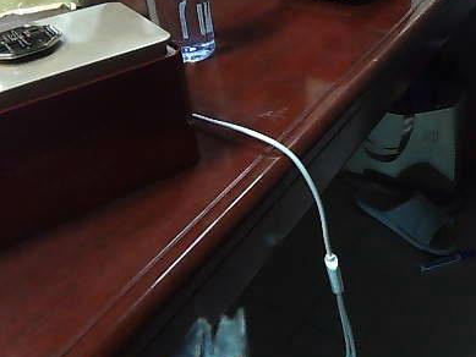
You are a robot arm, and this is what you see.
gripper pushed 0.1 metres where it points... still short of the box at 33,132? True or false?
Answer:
true
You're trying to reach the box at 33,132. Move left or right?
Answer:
From what I can see, left.
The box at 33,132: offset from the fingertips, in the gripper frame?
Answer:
Shift 0.117 metres to the left, 0.082 metres down and 0.187 metres forward.
